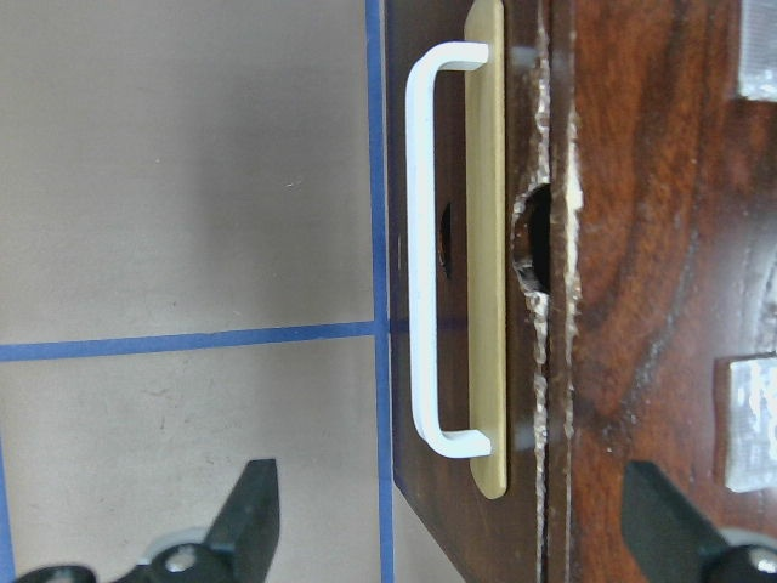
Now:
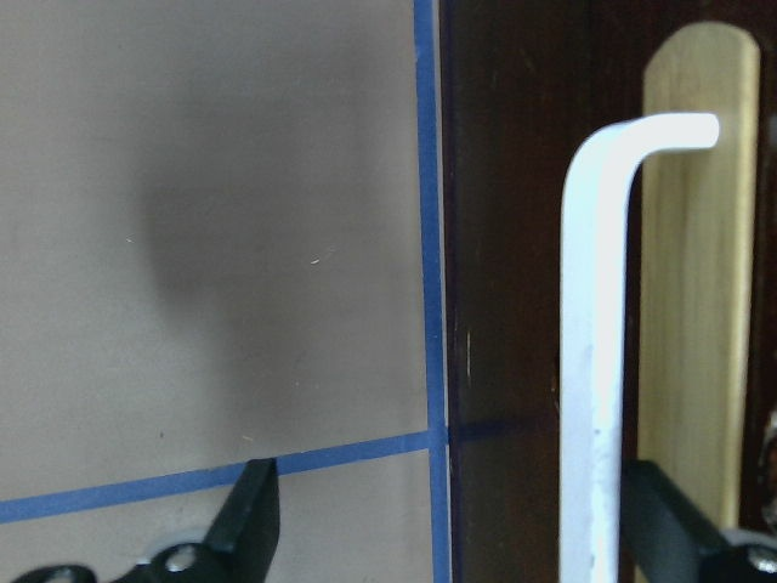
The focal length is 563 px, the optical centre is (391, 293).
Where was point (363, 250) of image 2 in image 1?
[326, 180]
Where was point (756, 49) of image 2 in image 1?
[501, 5]
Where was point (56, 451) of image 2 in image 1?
[99, 308]
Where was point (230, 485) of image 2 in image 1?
[222, 347]
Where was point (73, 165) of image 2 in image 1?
[120, 106]
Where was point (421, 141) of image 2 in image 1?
[370, 101]
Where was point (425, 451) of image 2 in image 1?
[371, 336]
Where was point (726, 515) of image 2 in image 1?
[499, 273]
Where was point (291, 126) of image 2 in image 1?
[274, 86]
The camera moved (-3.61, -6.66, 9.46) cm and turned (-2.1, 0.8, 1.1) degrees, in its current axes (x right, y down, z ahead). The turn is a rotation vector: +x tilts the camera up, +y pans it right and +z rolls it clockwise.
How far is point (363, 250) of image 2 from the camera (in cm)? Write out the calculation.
Match in image 1: (326, 180)
Lens distortion: small
With the camera's turn undone = (326, 180) rotated by (2.1, -0.8, -1.1) degrees = (315, 160)
Disparity in y = 160 - 250 = -90 px
Pixels from centre = 160 - 293 = -133 px
Depth = (focal length * move down - pixels from centre * move ahead) / disparity = (563 * (-6.66) - (-133) * 9.46) / (-90) = (-3749.58 - (-1258.18)) / (-90) = -2491.4 / (-90) = 27.7 cm
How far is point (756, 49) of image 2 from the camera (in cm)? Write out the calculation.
Match in image 1: (501, 5)
Lens distortion: small
With the camera's turn undone = (501, 5) rotated by (2.1, -0.8, -1.1) degrees = (489, -23)
Disparity in x = 489 - 756 = -267 px
Pixels from centre = 489 - 391 = 98 px
Depth = (focal length * move right - pixels from centre * move ahead) / disparity = (563 * (-3.61) - 98 * 9.46) / (-267) = (-2032.43 - 927.08) / (-267) = -2959.51 / (-267) = 11.1 cm
